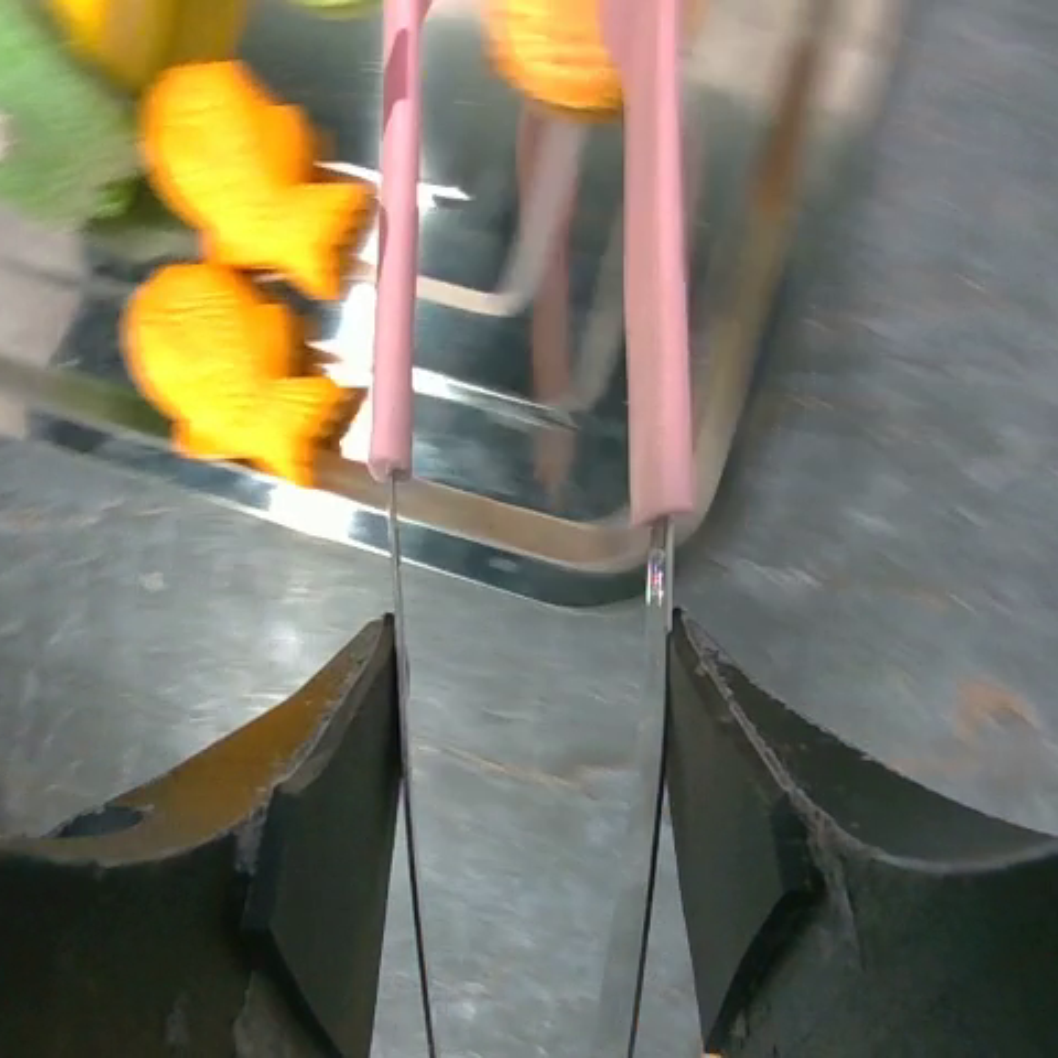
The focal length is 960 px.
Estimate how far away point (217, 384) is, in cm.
22.4
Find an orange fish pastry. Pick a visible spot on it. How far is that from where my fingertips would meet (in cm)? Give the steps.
Where the fingertips would meet: at (536, 639), depth ≈ 15.0 cm
Orange fish pastry: at (230, 144), depth ≈ 22.4 cm
Ahead = object depth − fingertip depth = 22.4 − 15.0 = 7.4 cm
Right of the fingertips ≈ -7.3 cm
Down from the fingertips ≈ -10.8 cm
Distance = √(ahead² + right² + down²) = √(7.4² + (-7.3)² + (-10.8)²) = 15.0 cm
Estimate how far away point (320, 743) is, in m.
0.094
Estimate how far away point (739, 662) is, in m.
0.232
